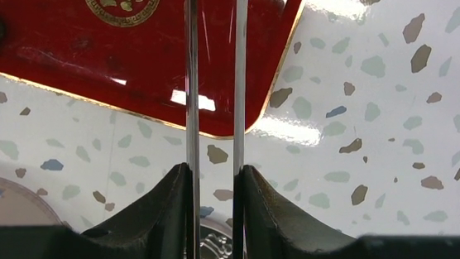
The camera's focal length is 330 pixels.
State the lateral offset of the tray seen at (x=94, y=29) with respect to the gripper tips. 87 mm left
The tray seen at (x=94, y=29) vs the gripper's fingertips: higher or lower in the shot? higher
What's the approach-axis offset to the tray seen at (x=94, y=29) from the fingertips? approx. 124 mm
